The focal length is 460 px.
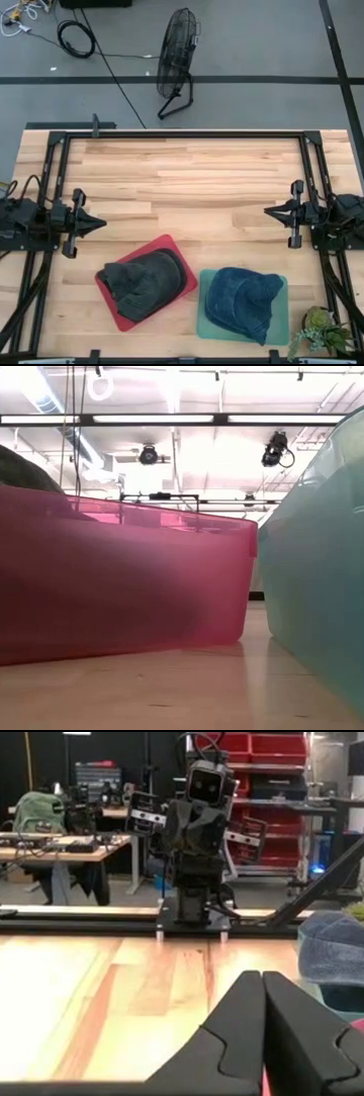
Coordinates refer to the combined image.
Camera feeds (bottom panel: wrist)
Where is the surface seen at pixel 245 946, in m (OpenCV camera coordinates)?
(0.105, 0.053, 0.741)

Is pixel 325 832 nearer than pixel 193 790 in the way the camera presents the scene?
No

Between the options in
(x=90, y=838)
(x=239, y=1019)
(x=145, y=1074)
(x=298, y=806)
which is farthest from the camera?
(x=298, y=806)

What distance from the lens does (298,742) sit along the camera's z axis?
431.7cm

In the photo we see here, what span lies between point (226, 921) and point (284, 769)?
388.6 cm

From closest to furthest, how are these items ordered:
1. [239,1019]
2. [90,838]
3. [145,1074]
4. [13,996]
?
1. [239,1019]
2. [145,1074]
3. [13,996]
4. [90,838]

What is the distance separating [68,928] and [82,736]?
4.381 metres

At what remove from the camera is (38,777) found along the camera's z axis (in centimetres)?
469.4

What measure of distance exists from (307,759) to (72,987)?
13.859ft

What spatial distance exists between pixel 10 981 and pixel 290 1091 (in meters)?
0.587

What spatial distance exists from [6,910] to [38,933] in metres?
0.137

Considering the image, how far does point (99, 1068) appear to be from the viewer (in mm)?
429

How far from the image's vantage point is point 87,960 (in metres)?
0.684

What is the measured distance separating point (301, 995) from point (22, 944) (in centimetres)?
70.9

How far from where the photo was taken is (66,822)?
9.444 feet

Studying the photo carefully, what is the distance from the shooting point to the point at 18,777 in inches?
184.90

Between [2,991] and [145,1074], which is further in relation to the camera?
[2,991]

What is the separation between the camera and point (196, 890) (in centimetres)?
76.9

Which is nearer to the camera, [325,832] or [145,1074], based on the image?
[145,1074]

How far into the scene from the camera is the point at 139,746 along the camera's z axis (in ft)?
15.529

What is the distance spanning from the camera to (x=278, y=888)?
4359 millimetres

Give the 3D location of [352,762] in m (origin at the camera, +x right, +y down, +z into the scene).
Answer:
(1.576, -1.406, 4.083)

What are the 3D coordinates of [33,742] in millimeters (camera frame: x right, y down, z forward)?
(-1476, -1714, 4679)
